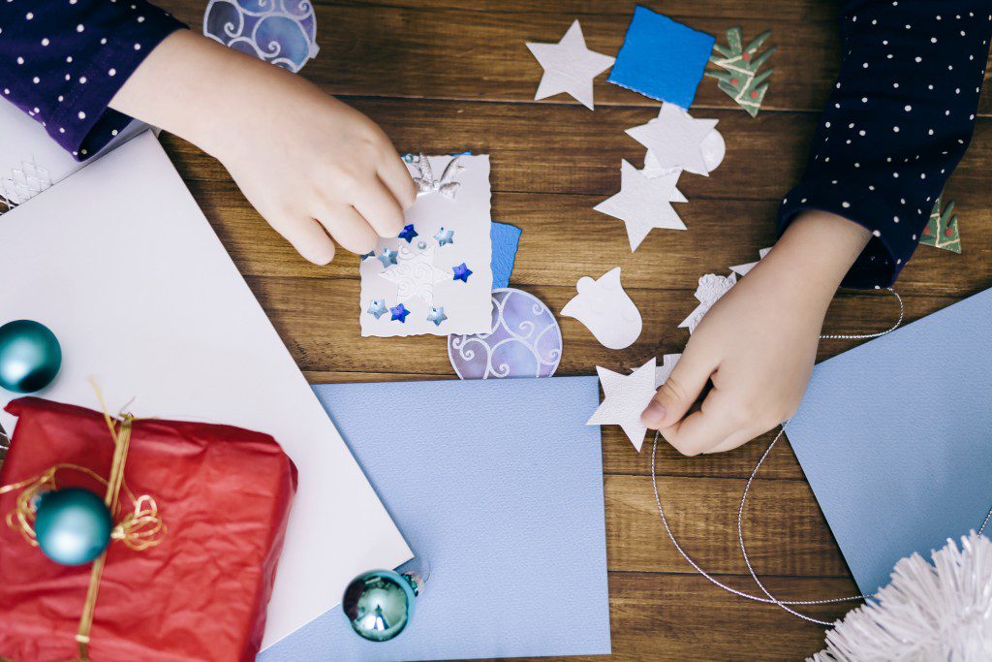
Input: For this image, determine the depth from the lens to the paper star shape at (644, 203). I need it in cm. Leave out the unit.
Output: 52.1
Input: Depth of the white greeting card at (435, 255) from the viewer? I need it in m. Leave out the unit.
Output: 0.510
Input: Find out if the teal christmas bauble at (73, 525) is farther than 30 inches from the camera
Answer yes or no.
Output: No
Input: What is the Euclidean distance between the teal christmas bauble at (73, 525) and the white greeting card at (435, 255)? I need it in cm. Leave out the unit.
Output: 24.7
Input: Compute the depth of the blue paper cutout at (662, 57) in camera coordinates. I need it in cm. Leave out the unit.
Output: 53.5
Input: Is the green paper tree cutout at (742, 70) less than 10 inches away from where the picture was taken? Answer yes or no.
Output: No
